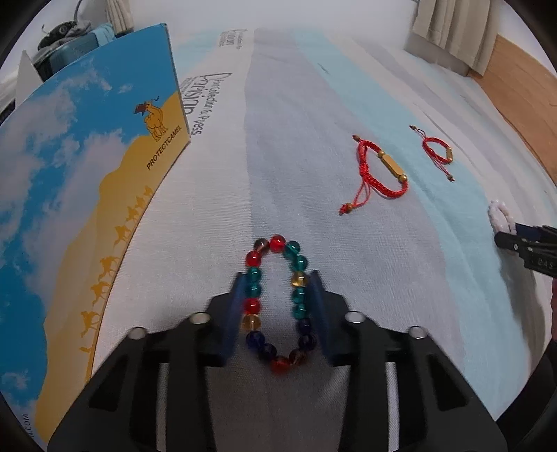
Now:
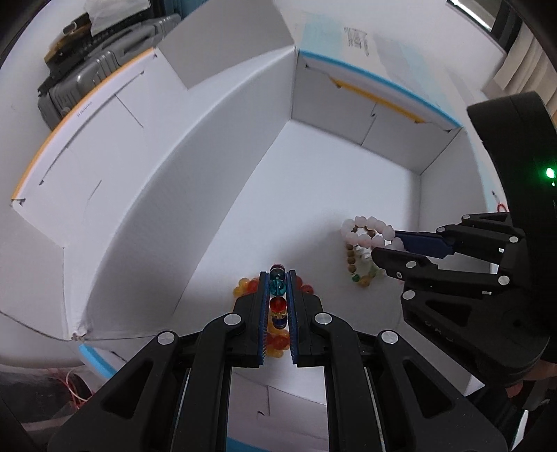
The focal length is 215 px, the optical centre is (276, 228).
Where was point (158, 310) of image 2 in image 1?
out of view
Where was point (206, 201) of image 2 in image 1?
out of view
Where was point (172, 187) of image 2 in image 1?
out of view
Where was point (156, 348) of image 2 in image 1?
on the gripper
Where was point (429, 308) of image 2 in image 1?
on the gripper
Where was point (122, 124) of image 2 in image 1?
out of view
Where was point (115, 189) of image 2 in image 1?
out of view
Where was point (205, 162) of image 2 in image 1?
out of view
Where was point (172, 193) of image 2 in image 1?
out of view
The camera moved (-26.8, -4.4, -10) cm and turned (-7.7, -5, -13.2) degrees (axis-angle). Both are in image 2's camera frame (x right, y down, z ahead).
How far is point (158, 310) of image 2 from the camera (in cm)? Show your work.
Same point in image 1: out of view, so can't triangulate
Depth ≈ 15.5 cm
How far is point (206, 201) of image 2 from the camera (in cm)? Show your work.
Same point in image 1: out of view, so can't triangulate
Depth ≈ 17.6 cm
